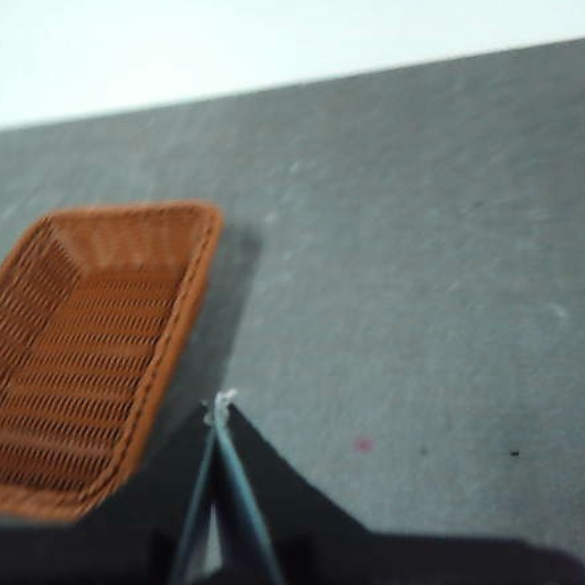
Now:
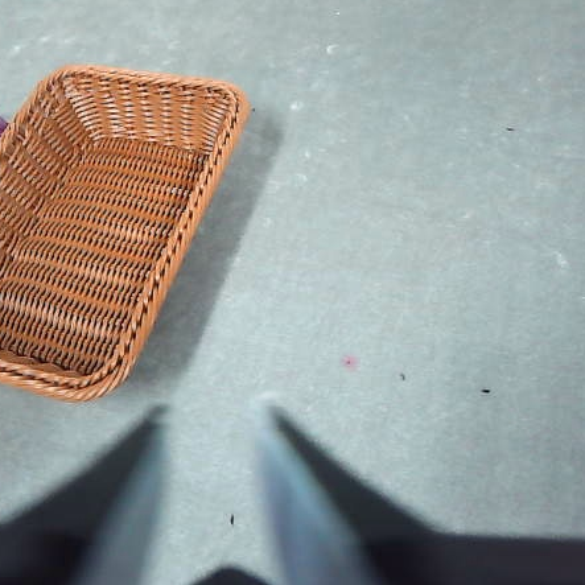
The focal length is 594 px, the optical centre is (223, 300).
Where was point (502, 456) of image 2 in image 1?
[549, 521]
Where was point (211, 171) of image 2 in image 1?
[192, 278]
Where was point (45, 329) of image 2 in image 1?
[42, 457]
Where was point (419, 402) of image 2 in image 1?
[446, 476]
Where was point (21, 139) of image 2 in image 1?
[11, 280]
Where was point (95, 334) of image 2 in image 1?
[93, 454]
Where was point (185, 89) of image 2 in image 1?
[161, 214]
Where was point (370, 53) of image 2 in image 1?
[332, 164]
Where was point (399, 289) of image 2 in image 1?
[401, 364]
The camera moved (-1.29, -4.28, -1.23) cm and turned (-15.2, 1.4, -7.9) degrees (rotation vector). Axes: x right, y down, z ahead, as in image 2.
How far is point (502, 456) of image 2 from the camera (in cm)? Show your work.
In image 1: (549, 521)
Lens distortion: small
Without the rotation = (549, 521) rotated by (15.2, -1.4, 7.9) degrees = (489, 391)
Shift in y = 391 - 456 = -65 px
Pixels from centre = 391 - 300 = 91 px
Depth = (focal length * move down - pixels from centre * move ahead) / shift = (594 * (-4.28) - 91 * (-1.23)) / (-65) = (-2542.32 - (-111.93)) / (-65) = -2430.39 / (-65) = 37.4 cm
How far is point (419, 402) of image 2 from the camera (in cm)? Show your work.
In image 1: (446, 476)
Lens distortion: small
Without the rotation = (446, 476) rotated by (15.2, -1.4, 7.9) degrees = (405, 339)
Shift in y = 339 - 402 = -63 px
Pixels from centre = 339 - 300 = 39 px
Depth = (focal length * move down - pixels from centre * move ahead) / shift = (594 * (-4.28) - 39 * (-1.23)) / (-63) = (-2542.32 - (-47.97)) / (-63) = -2494.35 / (-63) = 39.6 cm
